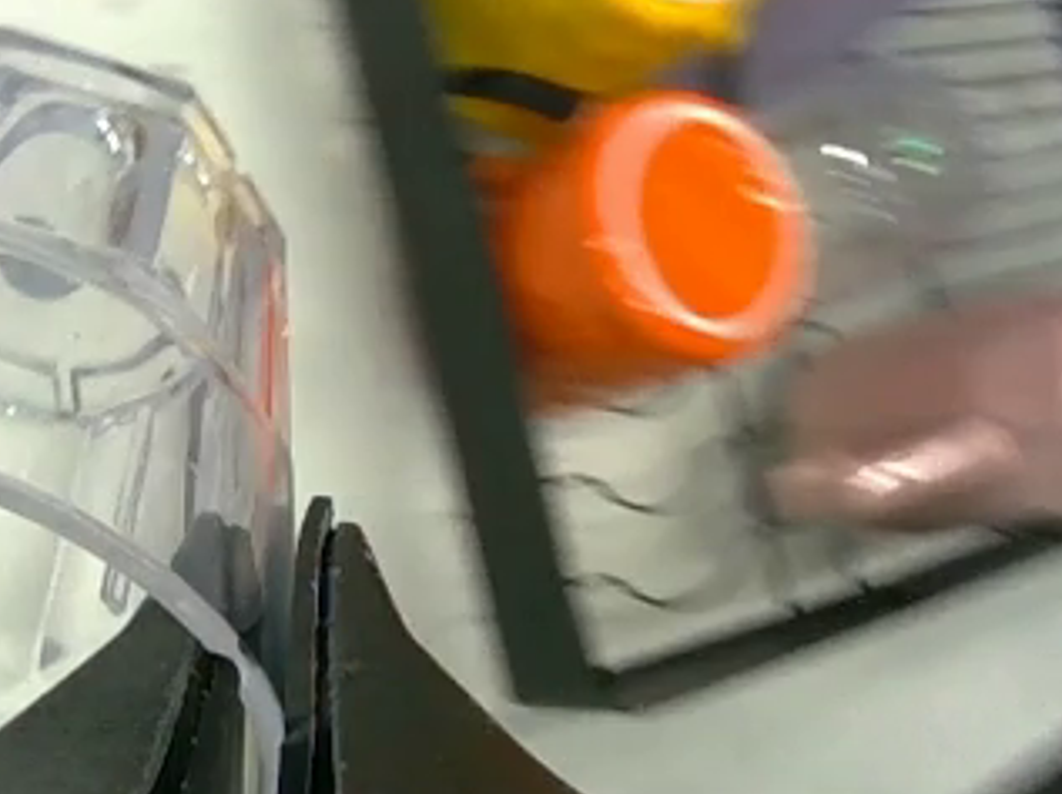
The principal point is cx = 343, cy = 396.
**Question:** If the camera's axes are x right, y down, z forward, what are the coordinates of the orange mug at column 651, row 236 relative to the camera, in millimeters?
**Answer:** [87, -44, 366]

